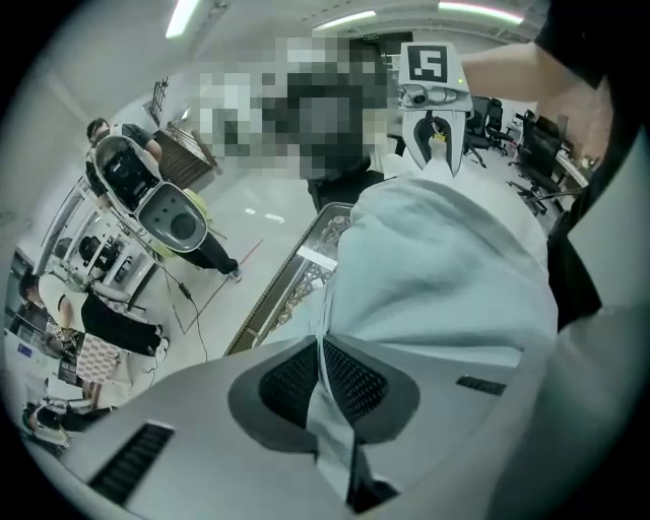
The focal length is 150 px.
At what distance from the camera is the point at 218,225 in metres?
1.933

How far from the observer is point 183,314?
1.233m

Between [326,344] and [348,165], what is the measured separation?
1082 mm

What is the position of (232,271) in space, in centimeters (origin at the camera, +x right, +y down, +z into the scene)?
(-82.9, 10.9, 130.0)

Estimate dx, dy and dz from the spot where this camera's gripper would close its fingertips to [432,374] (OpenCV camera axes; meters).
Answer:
(0.039, -0.005, -0.063)

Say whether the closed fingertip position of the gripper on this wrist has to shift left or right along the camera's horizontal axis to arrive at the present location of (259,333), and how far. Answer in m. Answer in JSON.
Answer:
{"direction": "left", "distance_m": 0.152}

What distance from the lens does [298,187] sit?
1.998 meters

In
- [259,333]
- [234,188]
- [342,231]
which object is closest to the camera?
[259,333]

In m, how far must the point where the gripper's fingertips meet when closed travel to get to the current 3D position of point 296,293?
0.263

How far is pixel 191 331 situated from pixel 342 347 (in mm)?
1727

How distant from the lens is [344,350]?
0.265 ft

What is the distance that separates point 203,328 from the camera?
1.106 m

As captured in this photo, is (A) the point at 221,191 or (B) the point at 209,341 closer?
(B) the point at 209,341

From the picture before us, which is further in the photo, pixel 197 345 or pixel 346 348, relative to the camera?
pixel 197 345

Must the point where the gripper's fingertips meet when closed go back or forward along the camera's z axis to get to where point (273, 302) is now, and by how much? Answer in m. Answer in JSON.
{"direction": "forward", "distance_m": 0.247}

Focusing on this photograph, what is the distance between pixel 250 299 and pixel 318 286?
41.23 inches

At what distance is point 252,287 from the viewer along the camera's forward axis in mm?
1242

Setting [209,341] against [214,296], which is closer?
[209,341]

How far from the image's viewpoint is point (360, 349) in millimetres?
81

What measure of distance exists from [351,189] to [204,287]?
165.6cm

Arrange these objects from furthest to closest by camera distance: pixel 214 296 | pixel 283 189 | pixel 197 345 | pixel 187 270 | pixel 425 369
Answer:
pixel 283 189
pixel 187 270
pixel 214 296
pixel 197 345
pixel 425 369

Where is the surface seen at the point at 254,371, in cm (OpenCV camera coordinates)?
(-3.1, 5.1, 5.8)

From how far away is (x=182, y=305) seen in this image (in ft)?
4.281

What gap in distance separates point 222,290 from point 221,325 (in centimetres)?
33.7

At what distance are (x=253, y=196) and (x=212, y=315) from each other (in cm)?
177.9

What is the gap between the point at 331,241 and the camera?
42.5 cm

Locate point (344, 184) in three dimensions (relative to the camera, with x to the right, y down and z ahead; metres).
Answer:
(0.150, -0.489, 0.922)
